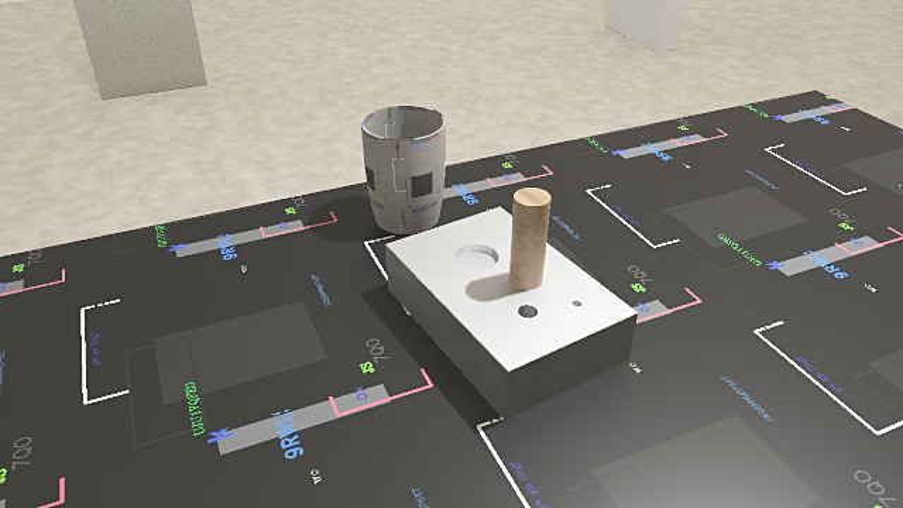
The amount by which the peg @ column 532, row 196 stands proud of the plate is 5.6cm.
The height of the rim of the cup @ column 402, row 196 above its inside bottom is 7.6cm.
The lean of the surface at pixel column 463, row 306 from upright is 90°.
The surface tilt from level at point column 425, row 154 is 89°.
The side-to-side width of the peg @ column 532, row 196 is 2.0cm.
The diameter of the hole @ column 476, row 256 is 2.7cm.
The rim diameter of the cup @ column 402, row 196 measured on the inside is 5.6cm.
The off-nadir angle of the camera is 55°.
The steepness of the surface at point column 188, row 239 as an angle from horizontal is 0°.
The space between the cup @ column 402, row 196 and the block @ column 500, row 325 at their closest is 4.3cm.
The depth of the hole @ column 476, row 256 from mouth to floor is 0.5cm.
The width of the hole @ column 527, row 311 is 1.1cm.
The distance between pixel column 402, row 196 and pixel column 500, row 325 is 15.3cm.
